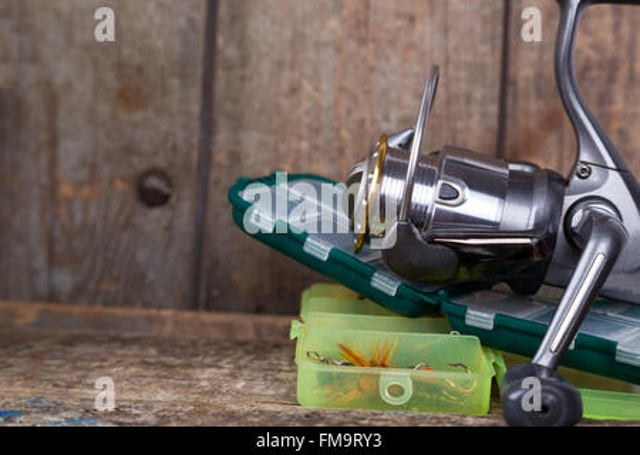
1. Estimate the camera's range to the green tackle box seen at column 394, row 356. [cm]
38.9 cm.
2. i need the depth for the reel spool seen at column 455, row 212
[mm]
386 mm.
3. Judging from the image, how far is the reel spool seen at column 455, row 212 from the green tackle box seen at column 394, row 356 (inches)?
2.3 in.
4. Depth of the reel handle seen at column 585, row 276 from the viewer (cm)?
35.1 cm.
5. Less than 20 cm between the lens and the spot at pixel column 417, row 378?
No.
